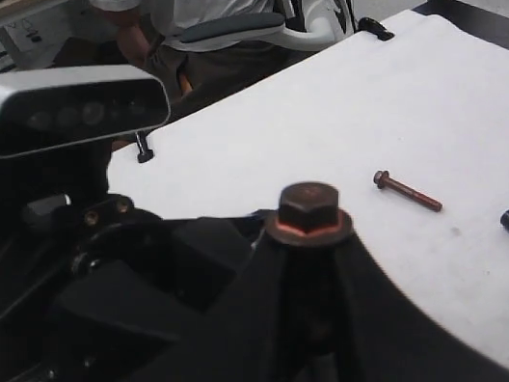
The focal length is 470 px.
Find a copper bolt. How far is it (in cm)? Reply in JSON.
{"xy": [383, 179], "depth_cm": 49.3}
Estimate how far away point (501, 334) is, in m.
0.354
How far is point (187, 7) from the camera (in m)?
1.138
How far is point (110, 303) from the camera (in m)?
0.137
